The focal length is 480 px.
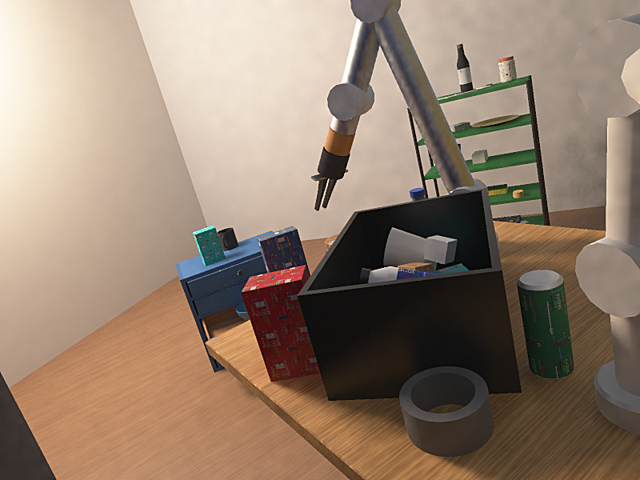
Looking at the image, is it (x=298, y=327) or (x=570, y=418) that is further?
(x=298, y=327)

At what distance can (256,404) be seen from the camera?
1.97 meters

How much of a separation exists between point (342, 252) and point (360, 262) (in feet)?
0.37

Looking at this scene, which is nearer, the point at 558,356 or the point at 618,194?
the point at 618,194

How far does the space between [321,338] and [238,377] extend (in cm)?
27.0

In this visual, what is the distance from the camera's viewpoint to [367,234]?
98.3 cm

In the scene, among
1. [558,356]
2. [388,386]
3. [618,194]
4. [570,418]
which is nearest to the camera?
[618,194]

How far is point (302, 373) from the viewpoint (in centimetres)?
76.7

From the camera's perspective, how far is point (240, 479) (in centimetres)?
158.4

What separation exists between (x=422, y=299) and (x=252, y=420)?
1.48 m

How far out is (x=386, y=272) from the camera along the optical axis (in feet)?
2.30

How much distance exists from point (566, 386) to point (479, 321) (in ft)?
0.45

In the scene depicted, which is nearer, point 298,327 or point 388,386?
point 388,386

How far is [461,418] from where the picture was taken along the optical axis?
1.708 ft

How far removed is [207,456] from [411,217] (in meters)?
1.29

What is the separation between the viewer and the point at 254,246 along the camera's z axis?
2368 millimetres

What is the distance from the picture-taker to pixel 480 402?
1.762 ft

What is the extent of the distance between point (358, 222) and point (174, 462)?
4.312 ft

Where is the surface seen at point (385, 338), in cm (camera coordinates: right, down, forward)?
(8.6, 12.9, 62.9)

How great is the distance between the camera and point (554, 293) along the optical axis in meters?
0.57

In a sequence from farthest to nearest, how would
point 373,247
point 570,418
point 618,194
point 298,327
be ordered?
point 373,247 > point 298,327 > point 570,418 > point 618,194

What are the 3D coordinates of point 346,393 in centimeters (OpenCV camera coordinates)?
(3.7, 21.6, 67.8)

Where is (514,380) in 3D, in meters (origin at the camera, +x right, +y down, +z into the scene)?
(0.244, 0.176, 0.600)
